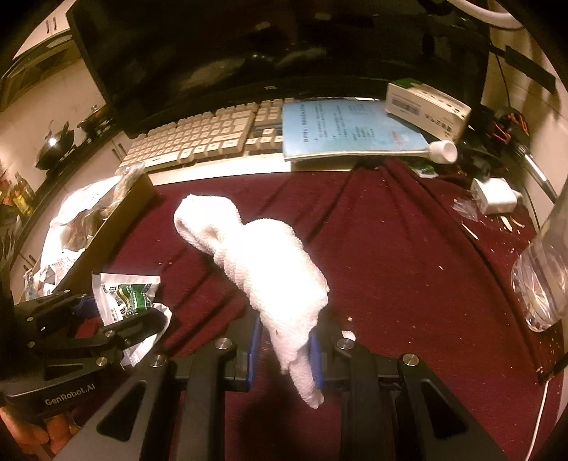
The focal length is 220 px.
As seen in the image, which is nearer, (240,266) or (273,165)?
(240,266)

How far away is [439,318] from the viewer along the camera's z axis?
4.42 inches

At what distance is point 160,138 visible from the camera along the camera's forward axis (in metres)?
0.328

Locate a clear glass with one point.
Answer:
(543, 283)

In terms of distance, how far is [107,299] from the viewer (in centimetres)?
13.6

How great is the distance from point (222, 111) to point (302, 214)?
0.258 m

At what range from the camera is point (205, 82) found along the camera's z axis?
275mm

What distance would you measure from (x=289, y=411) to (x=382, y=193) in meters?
0.200

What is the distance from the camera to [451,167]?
7.09 inches

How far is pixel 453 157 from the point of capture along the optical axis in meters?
0.166

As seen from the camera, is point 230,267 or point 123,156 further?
point 123,156

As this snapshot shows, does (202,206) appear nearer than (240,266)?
No

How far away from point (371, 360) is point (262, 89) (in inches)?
14.41

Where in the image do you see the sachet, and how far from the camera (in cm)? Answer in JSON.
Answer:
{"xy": [124, 294], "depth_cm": 13.9}

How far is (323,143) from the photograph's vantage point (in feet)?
0.723

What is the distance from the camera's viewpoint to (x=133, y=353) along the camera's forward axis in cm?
12.6

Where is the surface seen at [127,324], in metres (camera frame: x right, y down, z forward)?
(-0.099, 0.052, 0.109)

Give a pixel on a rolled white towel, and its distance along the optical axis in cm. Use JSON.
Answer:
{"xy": [262, 255], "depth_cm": 10.3}

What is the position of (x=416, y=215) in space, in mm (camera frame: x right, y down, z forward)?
(123, -26, 167)

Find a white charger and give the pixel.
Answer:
[497,200]

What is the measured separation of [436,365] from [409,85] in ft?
0.941
